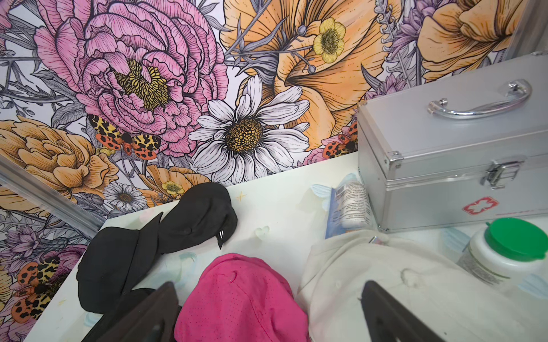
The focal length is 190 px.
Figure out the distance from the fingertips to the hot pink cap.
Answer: 7.4 inches, roughly.
